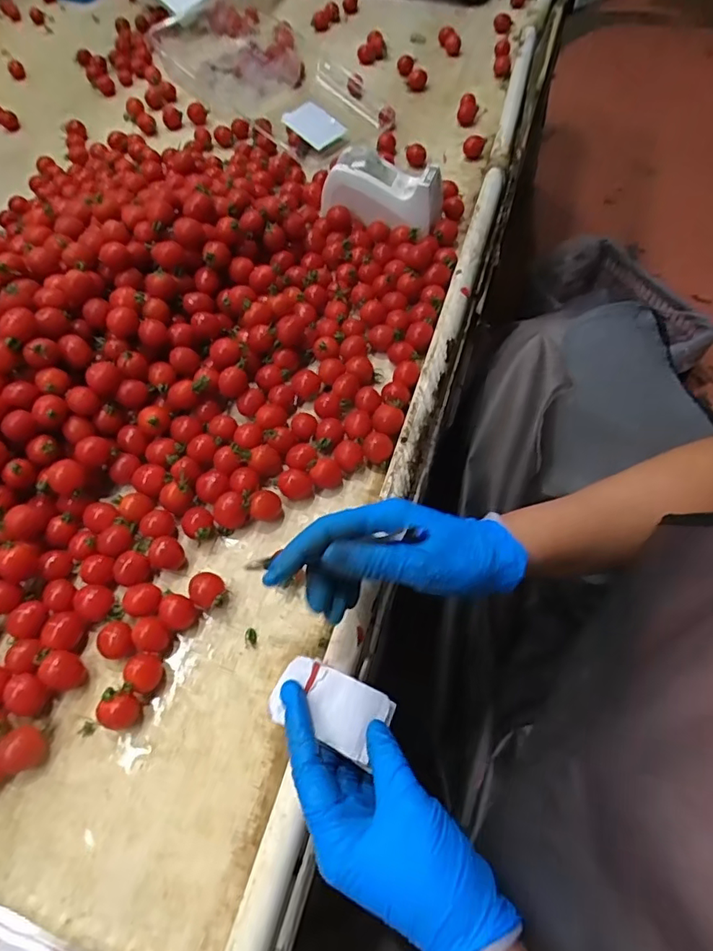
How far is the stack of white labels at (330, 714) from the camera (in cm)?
33.7
